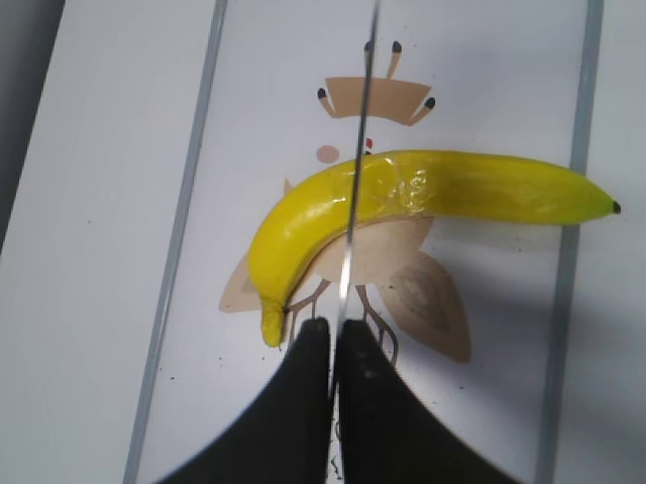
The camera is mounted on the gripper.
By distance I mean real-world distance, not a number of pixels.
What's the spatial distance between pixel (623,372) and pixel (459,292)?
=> 8.6 centimeters
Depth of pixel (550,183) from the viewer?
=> 22.6 centimeters
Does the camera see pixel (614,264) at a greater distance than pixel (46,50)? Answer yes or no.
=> no
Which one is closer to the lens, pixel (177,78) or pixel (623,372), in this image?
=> pixel (623,372)
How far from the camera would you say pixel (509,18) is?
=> 27.0 centimeters
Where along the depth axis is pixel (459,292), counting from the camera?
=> 26.0 centimeters
